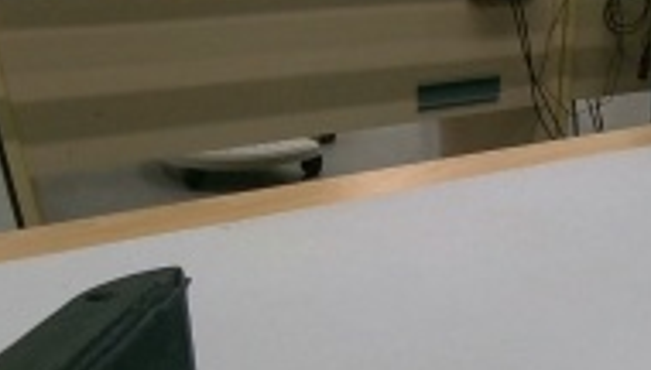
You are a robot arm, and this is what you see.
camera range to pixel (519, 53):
167 cm
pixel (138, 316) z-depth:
8 cm
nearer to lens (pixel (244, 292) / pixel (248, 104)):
pixel (244, 292)
